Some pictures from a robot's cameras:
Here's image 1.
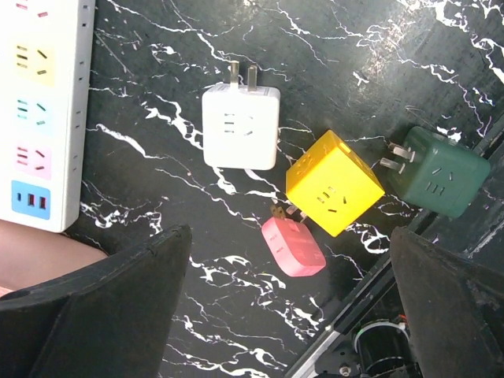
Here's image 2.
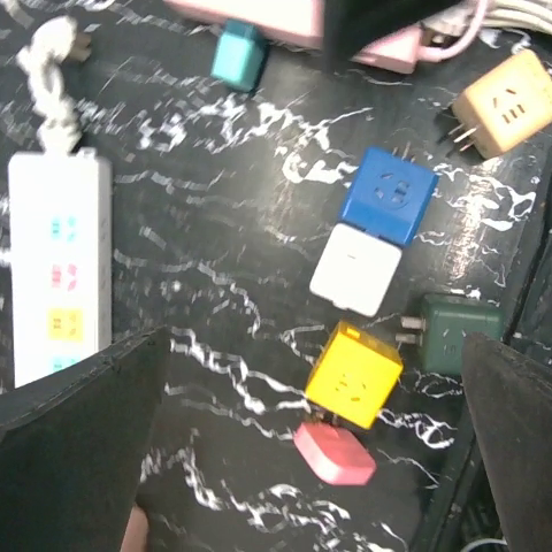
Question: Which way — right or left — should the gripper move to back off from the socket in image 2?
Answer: Left

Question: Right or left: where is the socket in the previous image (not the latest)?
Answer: Left

